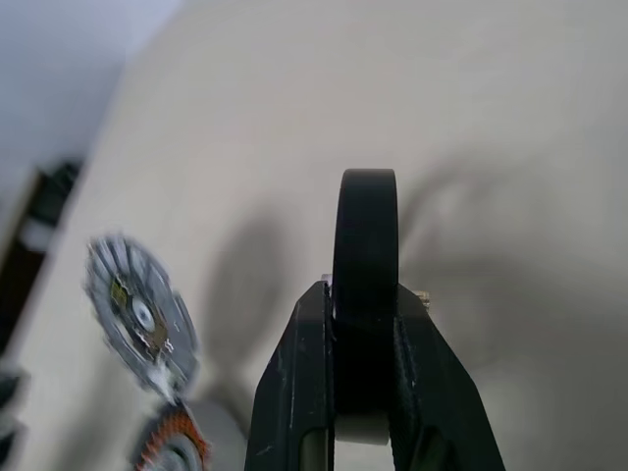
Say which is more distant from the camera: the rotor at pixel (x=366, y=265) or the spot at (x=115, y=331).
spot at (x=115, y=331)

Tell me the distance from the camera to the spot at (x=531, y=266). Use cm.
12.1

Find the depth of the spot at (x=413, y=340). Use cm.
7.0

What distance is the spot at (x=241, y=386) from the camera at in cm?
20.5

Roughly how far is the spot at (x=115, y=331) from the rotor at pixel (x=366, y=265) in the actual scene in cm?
19.0

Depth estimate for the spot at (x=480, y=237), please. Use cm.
13.4

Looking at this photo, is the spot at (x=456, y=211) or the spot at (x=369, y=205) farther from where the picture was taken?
spot at (x=456, y=211)

